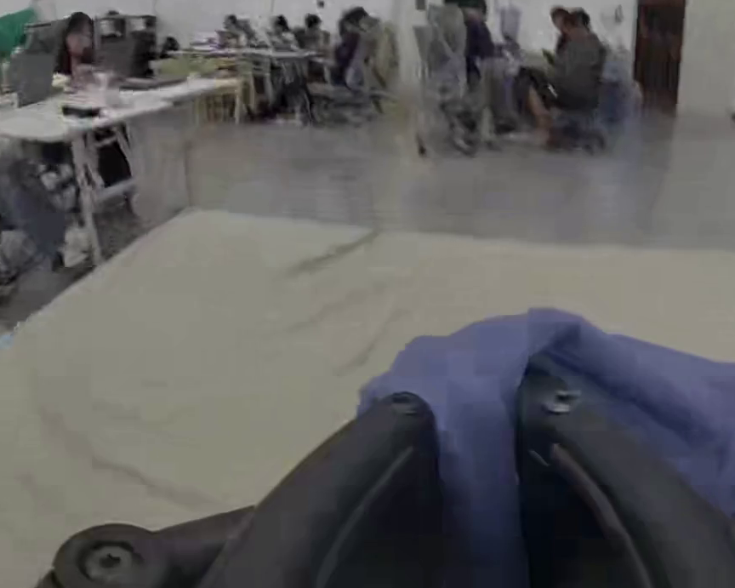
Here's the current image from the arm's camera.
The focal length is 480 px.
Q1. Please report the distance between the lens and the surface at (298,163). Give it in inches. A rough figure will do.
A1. 147 inches

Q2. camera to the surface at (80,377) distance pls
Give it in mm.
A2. 809 millimeters

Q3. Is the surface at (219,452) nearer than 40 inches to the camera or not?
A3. yes

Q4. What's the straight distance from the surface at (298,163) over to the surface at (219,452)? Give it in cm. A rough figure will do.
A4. 329 centimeters

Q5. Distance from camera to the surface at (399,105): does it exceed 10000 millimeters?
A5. no

